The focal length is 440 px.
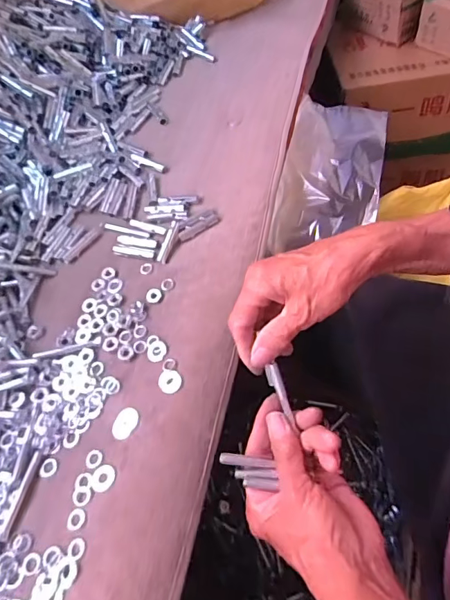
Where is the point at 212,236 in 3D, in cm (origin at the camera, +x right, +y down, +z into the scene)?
(-1.1, -6.9, 44.6)

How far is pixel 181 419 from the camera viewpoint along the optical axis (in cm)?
36.9

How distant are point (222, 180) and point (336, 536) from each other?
0.34 meters

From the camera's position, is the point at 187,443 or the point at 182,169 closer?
the point at 187,443

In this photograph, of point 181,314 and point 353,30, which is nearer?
point 181,314

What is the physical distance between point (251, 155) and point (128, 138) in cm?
15.6

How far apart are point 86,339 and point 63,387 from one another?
4.4cm

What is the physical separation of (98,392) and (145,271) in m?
0.12

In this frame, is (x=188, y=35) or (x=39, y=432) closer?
(x=39, y=432)

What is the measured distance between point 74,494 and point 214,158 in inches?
13.65

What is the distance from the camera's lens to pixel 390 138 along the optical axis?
71.0cm

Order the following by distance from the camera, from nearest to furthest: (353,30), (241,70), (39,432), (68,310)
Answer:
(39,432)
(68,310)
(241,70)
(353,30)

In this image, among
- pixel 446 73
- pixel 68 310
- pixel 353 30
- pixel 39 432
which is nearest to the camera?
pixel 39 432

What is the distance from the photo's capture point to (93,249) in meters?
0.47

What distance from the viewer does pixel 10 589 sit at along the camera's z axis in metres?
0.34

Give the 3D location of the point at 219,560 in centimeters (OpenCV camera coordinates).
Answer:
(-0.3, 32.6, 62.9)

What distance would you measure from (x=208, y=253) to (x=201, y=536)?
16.11 inches

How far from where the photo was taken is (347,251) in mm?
306

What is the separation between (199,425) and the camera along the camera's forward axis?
1.210ft

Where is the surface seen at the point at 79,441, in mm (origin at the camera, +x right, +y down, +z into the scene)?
(-111, 106, 378)

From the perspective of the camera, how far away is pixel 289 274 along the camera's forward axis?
0.32 metres

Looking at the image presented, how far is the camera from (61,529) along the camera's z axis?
0.35 metres

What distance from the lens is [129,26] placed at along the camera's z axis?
57.7 centimetres
